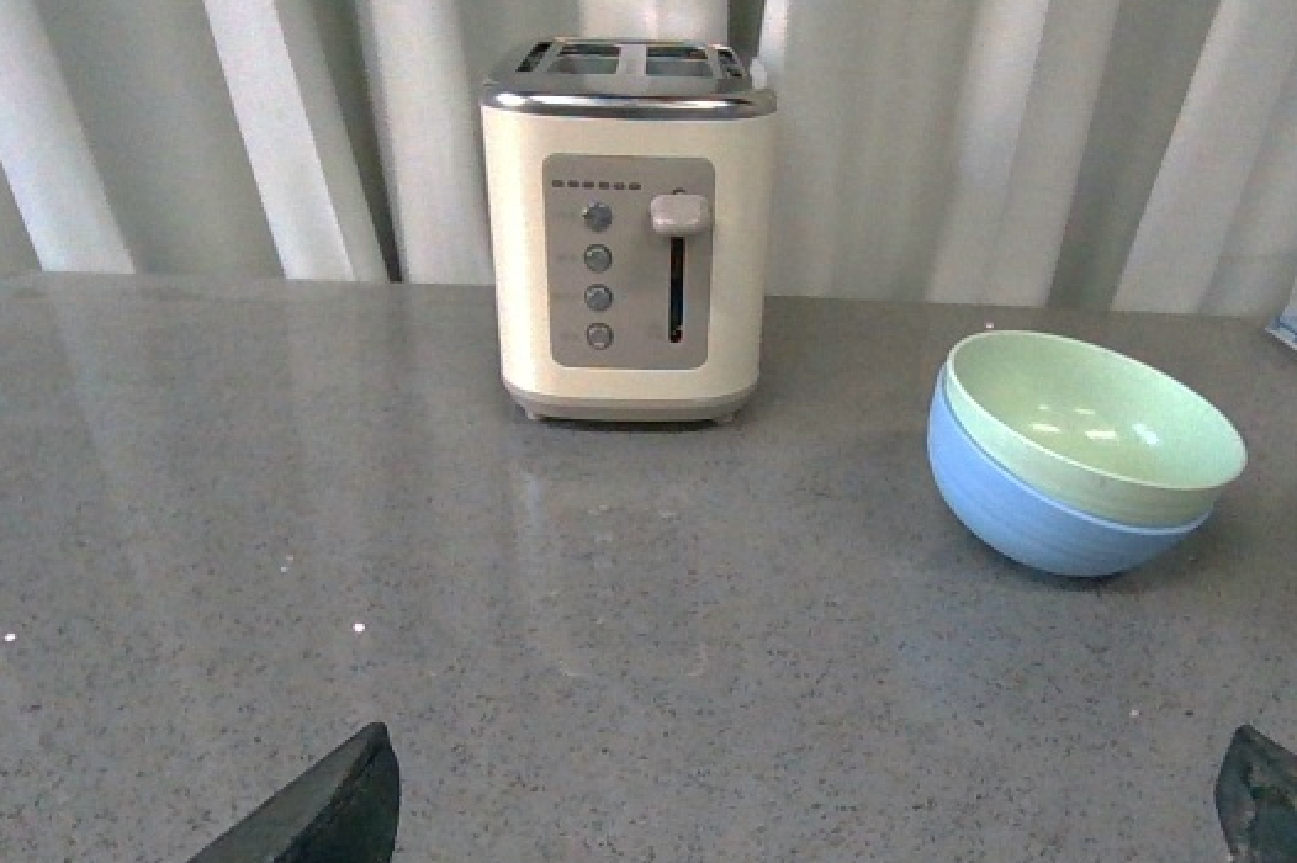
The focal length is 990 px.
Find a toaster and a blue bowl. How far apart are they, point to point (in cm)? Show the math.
Toaster: at (627, 146), depth ≈ 48.0 cm
Blue bowl: at (1029, 526), depth ≈ 42.8 cm
Difference in the image plane ≈ 25.9 cm
Depth difference = 48.0 − 42.8 = 5.2 cm
Total distance = √(difference in the image plane² + depth difference²) = √(25.9² + 5.2²) = 26.4 cm
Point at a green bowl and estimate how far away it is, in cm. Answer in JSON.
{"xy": [1071, 415], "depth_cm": 51.0}
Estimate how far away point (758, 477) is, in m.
0.540
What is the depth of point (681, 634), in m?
0.416
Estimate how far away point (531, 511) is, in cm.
49.9
